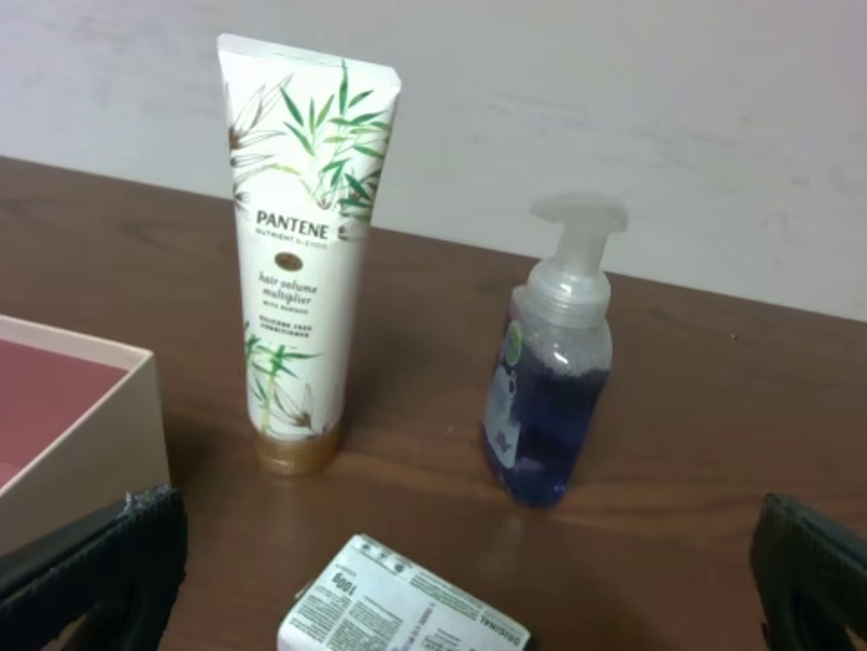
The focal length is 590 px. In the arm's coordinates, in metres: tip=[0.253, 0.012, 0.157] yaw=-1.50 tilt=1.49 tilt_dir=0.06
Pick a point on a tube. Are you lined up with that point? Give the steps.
Tube: pixel (309, 100)
Going straight down, the gripper lands: below the picture
Offset right in the picture ≈ -0.067 m
Offset up in the picture ≈ 0.185 m
Picture right, in the arm's axes = (cos(yaw), sin(yaw)) = (cos(-1.50), sin(-1.50)) = (0.071, -0.997)
Picture up, in the arm's axes = (-sin(yaw), cos(yaw)) = (0.997, 0.071)
Move = offset right × picture right + offset up × picture up = -0.067 × (0.071, -0.997) + 0.185 × (0.997, 0.071) = (0.180, 0.080) m
New position = tip + move = (0.253, 0.012) + (0.180, 0.080) = (0.433, 0.092) m
Length of the move = √(0.180² + 0.080²) = 0.197 m
Lined up (within 0.02 m)? 0.197 ≥ 0.02, so no
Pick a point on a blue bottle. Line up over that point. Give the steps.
Blue bottle: pixel (553, 362)
Going straight down, the gripper lands: below the picture
Offset right in the picture ≈ 0.052 m
Offset up in the picture ≈ 0.174 m
Picture right, in the arm's axes = (cos(yaw), sin(yaw)) = (cos(-1.50), sin(-1.50)) = (0.071, -0.997)
Picture up, in the arm's axes = (-sin(yaw), cos(yaw)) = (0.997, 0.071)
Move = offset right × picture right + offset up × picture up = 0.052 × (0.071, -0.997) + 0.174 × (0.997, 0.071) = (0.177, -0.039) m
New position = tip + move = (0.253, 0.012) + (0.177, -0.039) = (0.430, -0.027) m
Length of the move = √(0.177² + (-0.039)²) = 0.181 m
Lined up before moving (within 0.02 m)? 0.181 ≥ 0.02, so no
